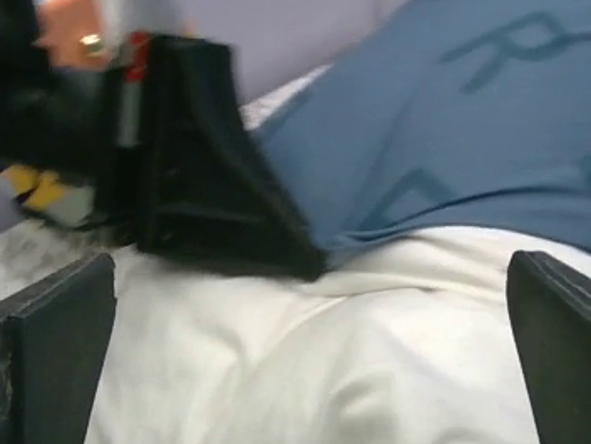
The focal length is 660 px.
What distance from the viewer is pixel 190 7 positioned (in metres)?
0.854

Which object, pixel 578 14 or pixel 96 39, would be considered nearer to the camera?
pixel 578 14

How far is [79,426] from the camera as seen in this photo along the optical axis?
0.433ft

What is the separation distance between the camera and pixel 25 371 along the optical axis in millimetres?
109

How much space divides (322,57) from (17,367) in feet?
3.086

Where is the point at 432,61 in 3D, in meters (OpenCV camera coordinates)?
(0.071, -0.083, 0.331)

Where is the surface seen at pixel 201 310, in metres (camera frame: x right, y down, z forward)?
(-0.042, 0.040, 0.304)

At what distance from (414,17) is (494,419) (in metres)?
0.250

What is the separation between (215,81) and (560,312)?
0.222 meters

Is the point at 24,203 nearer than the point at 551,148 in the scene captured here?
No

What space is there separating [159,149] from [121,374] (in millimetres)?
103

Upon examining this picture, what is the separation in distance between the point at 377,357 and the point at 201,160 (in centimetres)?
12.4

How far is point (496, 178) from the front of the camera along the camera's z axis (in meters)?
0.273

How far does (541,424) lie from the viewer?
126 mm

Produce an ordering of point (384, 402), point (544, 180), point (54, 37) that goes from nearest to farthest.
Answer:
point (384, 402) < point (544, 180) < point (54, 37)

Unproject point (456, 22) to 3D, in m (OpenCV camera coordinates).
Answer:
(0.088, -0.108, 0.348)

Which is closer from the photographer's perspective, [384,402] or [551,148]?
[384,402]

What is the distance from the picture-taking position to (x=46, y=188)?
604mm

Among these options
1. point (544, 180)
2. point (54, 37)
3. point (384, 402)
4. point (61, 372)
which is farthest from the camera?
point (54, 37)

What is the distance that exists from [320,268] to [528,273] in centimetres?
17.0

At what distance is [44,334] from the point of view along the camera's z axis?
0.378 ft

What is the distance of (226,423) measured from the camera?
26.0 centimetres

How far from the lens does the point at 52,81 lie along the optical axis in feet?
1.010
